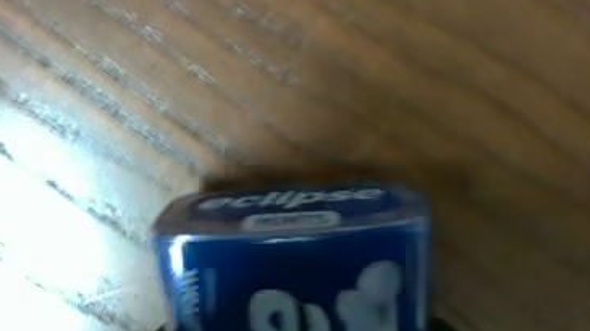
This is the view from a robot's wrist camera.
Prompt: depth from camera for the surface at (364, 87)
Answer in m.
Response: 0.087 metres

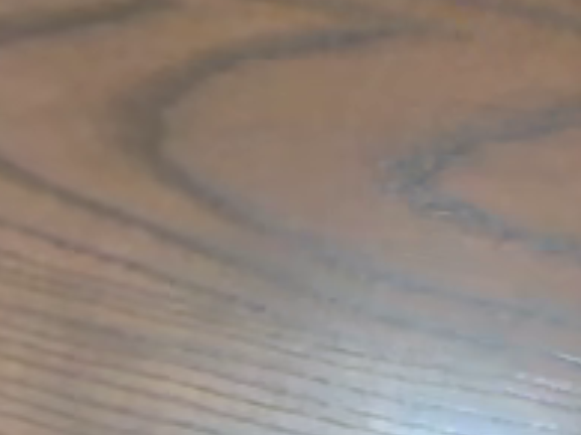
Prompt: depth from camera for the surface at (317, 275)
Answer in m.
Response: 0.309 metres

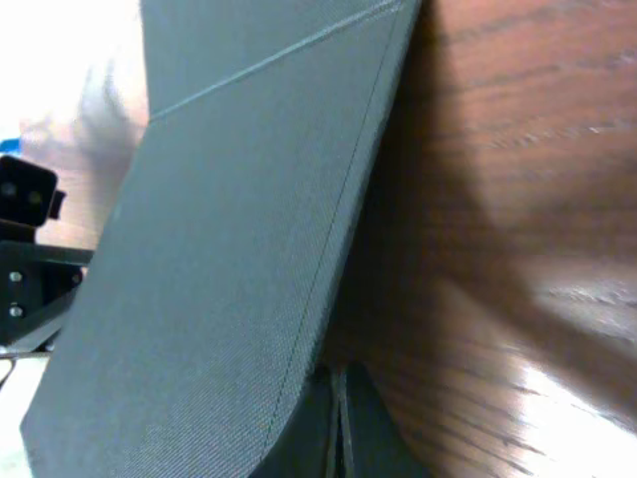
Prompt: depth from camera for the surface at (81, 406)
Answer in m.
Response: 0.167 metres

